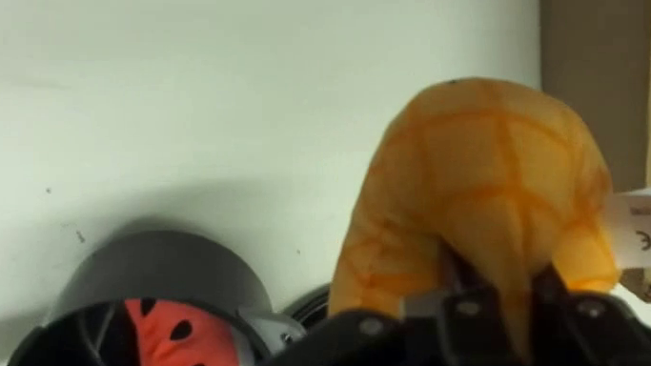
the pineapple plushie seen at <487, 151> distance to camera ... 15.4 cm
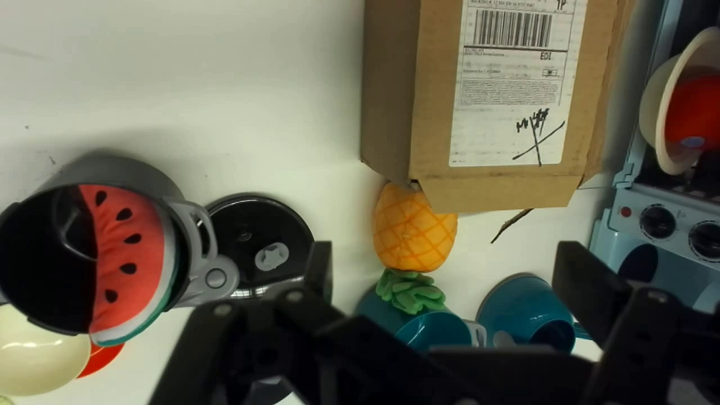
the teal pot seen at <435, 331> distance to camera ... 42.9 cm
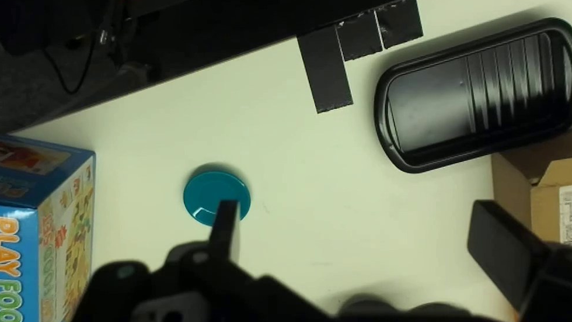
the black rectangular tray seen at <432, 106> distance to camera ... 57.2 cm
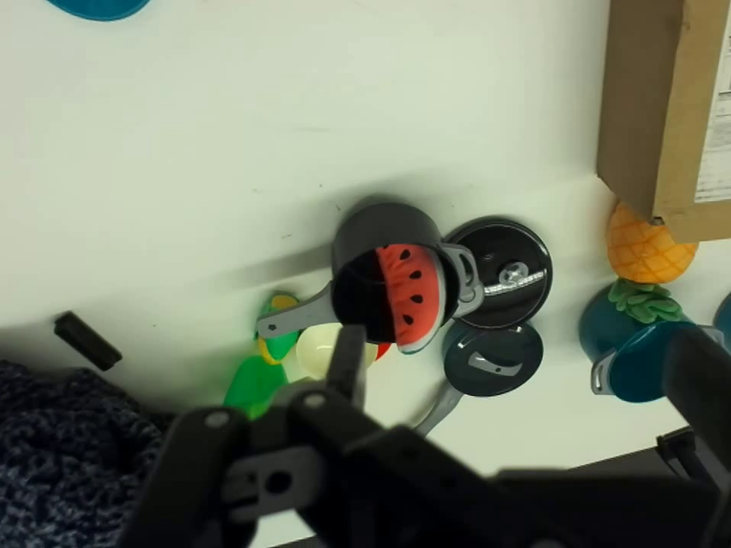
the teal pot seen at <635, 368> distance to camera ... 57.4 cm
